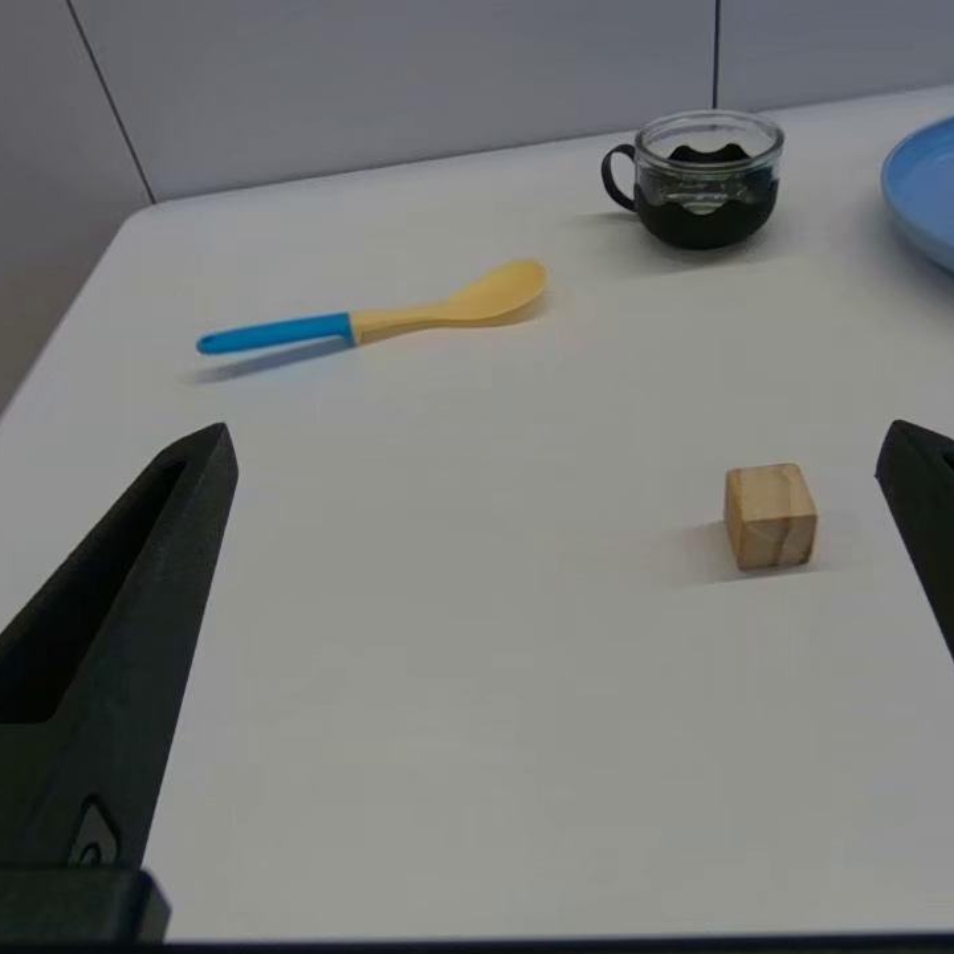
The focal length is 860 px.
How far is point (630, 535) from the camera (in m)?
0.314
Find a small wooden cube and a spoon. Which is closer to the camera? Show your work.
Small wooden cube: at (771, 508), depth ≈ 28.3 cm
Spoon: at (488, 302), depth ≈ 43.7 cm
Depths: 28.3 < 43.7
Closer: small wooden cube
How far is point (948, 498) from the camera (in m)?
0.103
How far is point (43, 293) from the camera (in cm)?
65.6
